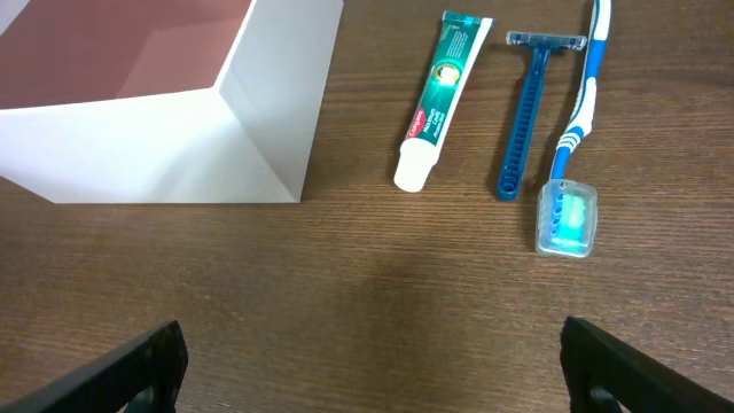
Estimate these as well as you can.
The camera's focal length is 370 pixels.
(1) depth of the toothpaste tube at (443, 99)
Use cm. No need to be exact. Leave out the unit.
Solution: 21
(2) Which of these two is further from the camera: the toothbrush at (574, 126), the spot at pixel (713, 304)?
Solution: toothbrush at (574, 126)
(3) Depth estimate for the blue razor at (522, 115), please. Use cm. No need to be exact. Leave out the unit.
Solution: 21
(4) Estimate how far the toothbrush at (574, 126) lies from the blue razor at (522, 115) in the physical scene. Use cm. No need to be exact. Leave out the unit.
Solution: 3
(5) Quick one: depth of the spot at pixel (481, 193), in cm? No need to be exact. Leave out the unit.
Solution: 20
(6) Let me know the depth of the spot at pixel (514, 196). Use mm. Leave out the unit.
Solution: 191
